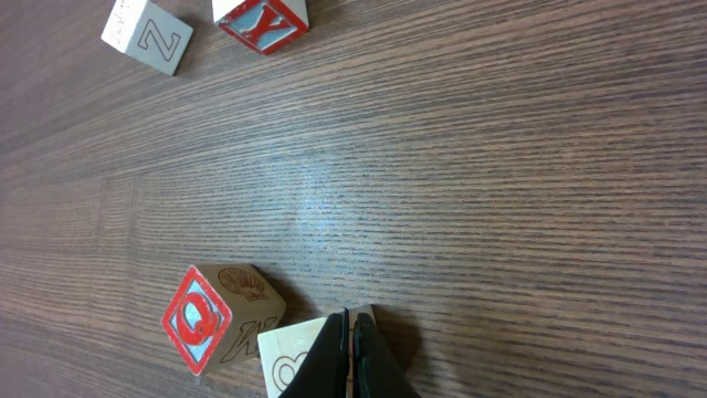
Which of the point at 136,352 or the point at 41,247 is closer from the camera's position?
the point at 136,352

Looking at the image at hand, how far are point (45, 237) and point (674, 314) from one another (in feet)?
1.151

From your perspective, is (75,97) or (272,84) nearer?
(272,84)

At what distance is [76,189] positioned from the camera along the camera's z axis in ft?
0.816

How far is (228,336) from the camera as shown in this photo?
0.126 meters

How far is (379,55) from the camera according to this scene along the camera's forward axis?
0.473 feet

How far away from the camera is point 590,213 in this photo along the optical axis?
0.102m

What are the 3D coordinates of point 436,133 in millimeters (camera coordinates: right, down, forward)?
(31, -23, 128)

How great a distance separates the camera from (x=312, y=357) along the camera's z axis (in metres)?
0.068

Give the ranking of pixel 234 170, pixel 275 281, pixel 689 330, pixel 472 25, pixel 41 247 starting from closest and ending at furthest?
pixel 689 330, pixel 472 25, pixel 275 281, pixel 234 170, pixel 41 247

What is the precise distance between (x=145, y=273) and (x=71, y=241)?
8.9 cm

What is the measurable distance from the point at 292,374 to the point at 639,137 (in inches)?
4.79

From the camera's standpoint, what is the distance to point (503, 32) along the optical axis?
0.399 ft

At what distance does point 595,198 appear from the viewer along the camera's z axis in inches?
4.02

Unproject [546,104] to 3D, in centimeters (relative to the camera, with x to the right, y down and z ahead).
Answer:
(6.2, -2.9, 11.2)

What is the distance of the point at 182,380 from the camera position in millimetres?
172

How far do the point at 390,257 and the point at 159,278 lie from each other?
13.4 centimetres
